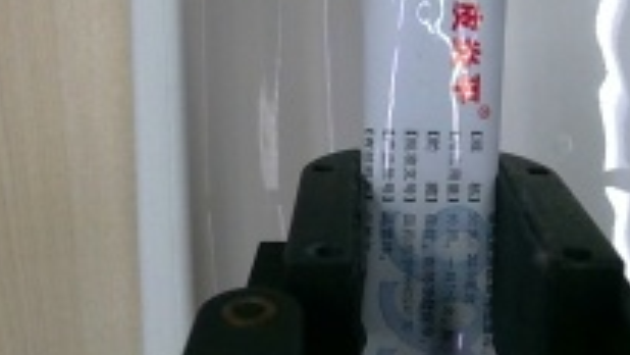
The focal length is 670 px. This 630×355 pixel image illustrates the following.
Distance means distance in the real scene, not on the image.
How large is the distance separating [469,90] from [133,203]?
169 mm

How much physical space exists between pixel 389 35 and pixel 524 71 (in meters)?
0.15

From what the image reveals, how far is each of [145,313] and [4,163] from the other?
0.230 feet

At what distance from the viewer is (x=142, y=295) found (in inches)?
8.98

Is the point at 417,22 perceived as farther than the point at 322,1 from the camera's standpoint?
No

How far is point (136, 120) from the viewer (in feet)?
0.75

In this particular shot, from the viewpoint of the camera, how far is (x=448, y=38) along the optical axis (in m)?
0.08

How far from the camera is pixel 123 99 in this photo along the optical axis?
0.23 m

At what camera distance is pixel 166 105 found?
0.744 ft

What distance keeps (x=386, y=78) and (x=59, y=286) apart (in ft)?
0.60

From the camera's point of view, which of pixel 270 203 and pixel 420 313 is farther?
pixel 270 203

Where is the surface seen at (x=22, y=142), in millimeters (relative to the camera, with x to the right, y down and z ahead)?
(-99, -12, 232)

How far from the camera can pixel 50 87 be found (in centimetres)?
23.1

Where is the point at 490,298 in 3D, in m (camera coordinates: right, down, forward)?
(0.022, 0.015, 0.084)

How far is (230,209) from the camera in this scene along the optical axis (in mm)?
225

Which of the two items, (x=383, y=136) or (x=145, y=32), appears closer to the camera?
(x=383, y=136)

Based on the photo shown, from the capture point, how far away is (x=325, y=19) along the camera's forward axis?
0.22 m

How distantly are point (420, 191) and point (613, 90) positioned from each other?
16.1cm

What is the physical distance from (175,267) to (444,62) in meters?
0.17

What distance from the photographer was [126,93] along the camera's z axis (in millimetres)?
228

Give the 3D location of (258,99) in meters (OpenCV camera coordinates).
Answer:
(-0.019, -0.026, 0.224)
